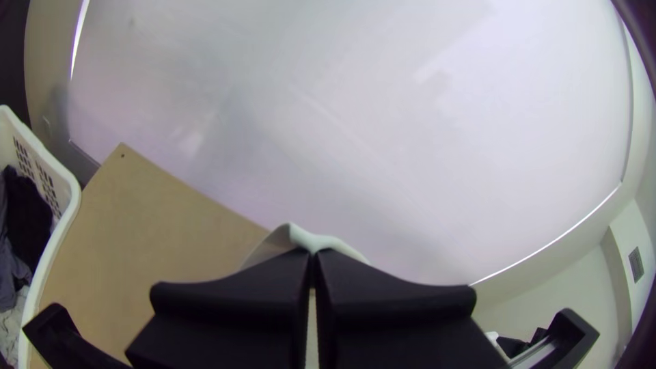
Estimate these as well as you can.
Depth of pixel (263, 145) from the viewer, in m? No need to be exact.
0.50 metres
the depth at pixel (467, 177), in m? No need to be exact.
0.50 metres
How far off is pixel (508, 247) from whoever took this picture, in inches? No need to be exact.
28 inches
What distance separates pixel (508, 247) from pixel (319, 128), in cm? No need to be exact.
94 centimetres
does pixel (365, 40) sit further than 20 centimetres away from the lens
yes
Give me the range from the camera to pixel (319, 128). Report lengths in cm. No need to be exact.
46 centimetres
